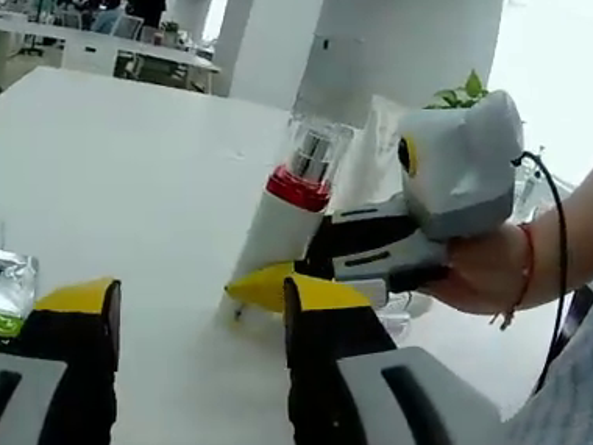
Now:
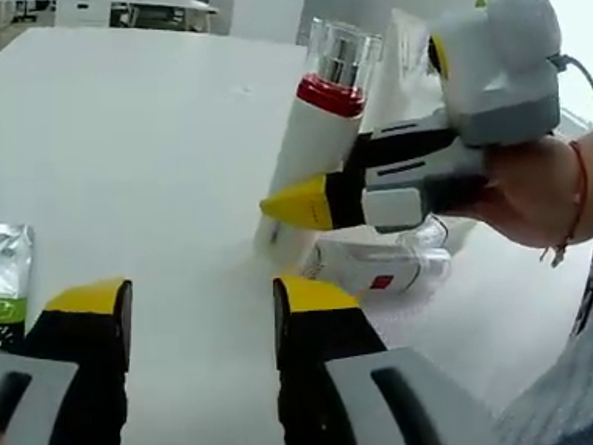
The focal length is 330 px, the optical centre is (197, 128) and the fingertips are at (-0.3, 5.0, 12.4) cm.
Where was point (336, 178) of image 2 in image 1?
[300, 266]
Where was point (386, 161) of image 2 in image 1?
[350, 249]
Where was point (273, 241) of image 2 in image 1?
[237, 318]
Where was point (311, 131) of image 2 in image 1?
[276, 223]
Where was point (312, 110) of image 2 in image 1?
[279, 203]
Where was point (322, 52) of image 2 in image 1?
[294, 146]
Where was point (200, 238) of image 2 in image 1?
[182, 290]
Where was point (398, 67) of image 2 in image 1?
[374, 149]
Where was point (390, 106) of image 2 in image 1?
[363, 185]
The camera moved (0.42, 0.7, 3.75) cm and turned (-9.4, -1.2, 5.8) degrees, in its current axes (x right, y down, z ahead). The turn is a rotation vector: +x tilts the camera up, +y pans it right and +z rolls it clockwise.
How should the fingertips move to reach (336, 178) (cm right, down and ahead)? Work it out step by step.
In image 1: (300, 266)
Lens distortion: too large to triangulate
Depth by eye ≈ 16.7 cm
Right of the camera ≈ 7.6 cm
Down from the camera ≈ 2.7 cm
Offset = (right, down, depth) - fingertips = (7.6, 2.7, 16.7) - (-0.3, 5.0, 12.4) = (7.9, -2.3, 4.3) cm
Would the fingertips close on that exact spot? no
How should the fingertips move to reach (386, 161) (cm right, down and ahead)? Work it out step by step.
In image 1: (350, 249)
Lens distortion: too large to triangulate
Depth by eye ≈ 19.4 cm
Right of the camera ≈ 12.6 cm
Down from the camera ≈ 2.2 cm
Offset = (right, down, depth) - fingertips = (12.6, 2.2, 19.4) - (-0.3, 5.0, 12.4) = (12.9, -2.8, 7.0) cm
Would the fingertips close on that exact spot? no
